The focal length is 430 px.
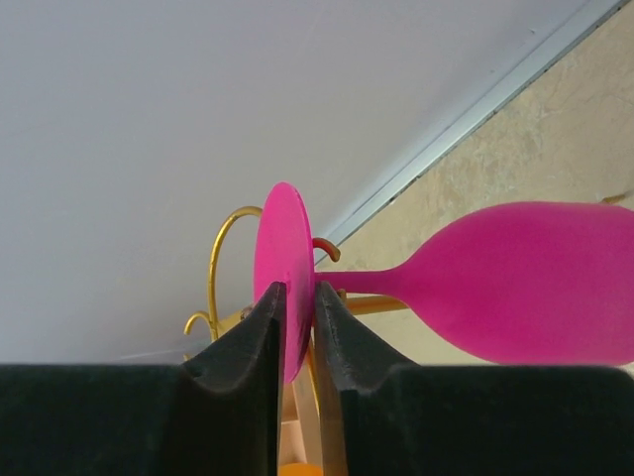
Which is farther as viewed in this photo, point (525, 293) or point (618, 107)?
point (618, 107)

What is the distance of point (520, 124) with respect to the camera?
1.454 ft

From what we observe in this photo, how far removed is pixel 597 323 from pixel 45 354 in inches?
35.55

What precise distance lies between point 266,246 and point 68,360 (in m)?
0.882

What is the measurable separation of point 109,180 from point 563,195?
0.429m

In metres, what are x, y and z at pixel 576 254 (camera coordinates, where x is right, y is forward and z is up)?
(0.094, 0.158, -0.006)

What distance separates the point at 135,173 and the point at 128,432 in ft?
1.364

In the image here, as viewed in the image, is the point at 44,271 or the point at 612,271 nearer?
the point at 612,271

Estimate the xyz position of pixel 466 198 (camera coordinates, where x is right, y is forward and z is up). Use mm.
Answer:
(168, 492, 44)

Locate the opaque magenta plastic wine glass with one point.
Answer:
[551, 283]

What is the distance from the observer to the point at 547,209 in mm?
170

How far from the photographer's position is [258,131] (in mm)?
413

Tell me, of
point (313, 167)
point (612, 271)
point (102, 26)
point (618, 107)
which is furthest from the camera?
point (313, 167)

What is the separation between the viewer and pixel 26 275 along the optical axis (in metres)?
0.506

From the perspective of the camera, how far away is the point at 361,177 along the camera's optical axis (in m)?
0.561

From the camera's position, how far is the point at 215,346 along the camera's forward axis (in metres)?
0.089

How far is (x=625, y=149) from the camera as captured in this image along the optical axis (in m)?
0.370

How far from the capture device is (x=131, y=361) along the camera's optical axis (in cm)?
99.8
